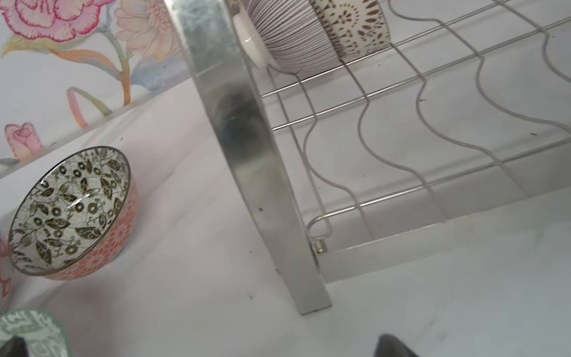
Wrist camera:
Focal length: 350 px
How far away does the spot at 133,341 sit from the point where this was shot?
24.3 cm
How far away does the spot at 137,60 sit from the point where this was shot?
43.2 cm
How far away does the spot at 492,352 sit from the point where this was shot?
21.0 cm
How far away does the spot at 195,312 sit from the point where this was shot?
24.7 cm
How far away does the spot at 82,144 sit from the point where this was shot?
40.0 cm
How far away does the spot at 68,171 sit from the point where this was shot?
29.6 cm
